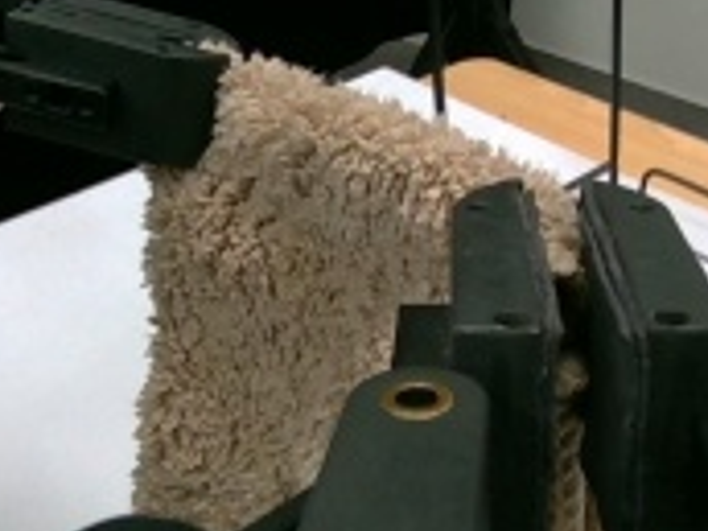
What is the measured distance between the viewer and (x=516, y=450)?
0.081 metres

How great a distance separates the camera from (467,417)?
0.069 metres

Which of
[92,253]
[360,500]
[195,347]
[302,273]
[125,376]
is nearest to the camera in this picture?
[360,500]

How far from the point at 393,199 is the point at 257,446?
0.064 m

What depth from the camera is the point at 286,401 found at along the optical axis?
6.95 inches

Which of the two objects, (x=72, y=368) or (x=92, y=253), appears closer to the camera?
(x=72, y=368)

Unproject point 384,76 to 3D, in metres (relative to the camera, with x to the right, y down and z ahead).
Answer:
(0.025, -0.146, 0.683)

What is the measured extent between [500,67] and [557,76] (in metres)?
1.239

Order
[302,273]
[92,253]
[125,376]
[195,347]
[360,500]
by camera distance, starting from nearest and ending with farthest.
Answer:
[360,500] → [302,273] → [195,347] → [125,376] → [92,253]

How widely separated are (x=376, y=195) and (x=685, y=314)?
0.079 m

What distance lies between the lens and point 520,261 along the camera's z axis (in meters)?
0.091

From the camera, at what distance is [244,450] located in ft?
0.611

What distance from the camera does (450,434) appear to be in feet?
0.223

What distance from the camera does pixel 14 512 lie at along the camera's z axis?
1.266ft

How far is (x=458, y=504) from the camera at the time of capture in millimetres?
60

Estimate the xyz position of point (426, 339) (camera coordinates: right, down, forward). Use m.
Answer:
(0.008, 0.008, 0.093)

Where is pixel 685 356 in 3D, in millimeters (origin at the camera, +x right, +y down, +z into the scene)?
(29, 8, 76)

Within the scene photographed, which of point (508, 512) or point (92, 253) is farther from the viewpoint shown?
point (92, 253)

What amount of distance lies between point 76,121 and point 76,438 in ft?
0.884

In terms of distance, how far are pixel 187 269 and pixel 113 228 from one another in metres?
0.380

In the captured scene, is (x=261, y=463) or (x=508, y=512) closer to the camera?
(x=508, y=512)

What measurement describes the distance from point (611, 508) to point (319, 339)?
0.294 ft

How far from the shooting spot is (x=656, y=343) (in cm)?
7.6
